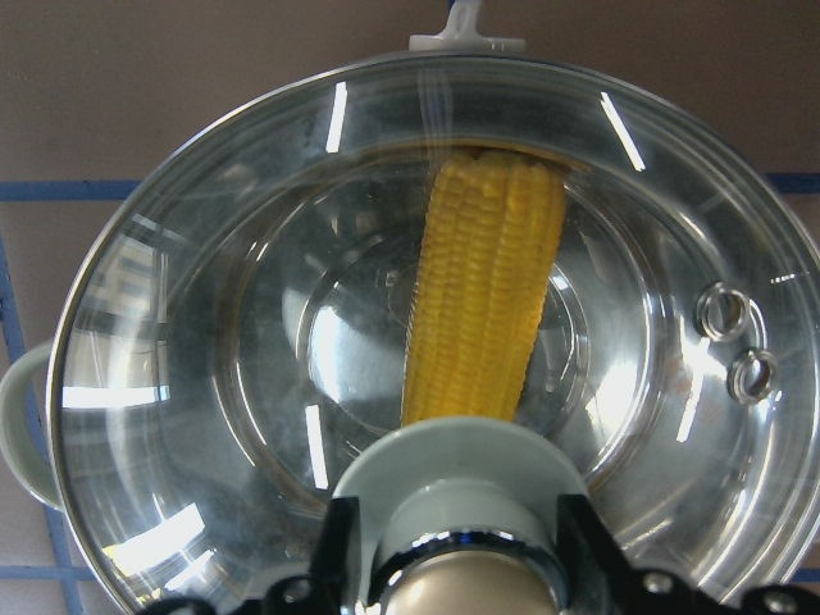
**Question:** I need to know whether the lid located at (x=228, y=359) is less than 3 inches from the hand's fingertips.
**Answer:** No

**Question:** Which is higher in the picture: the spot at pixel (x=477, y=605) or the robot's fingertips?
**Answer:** In the picture, the robot's fingertips appear higher than the spot at pixel (x=477, y=605).

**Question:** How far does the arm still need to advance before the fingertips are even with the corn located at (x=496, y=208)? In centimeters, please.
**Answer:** Still 5.0 centimeters.

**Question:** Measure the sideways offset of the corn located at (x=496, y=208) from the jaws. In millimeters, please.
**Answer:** About 16 millimeters right.

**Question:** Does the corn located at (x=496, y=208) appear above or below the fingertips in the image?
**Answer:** In the image, the corn located at (x=496, y=208) is above the fingertips.

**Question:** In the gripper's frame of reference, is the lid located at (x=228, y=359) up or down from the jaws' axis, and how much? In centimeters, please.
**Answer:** It's 3.1 centimeters up.

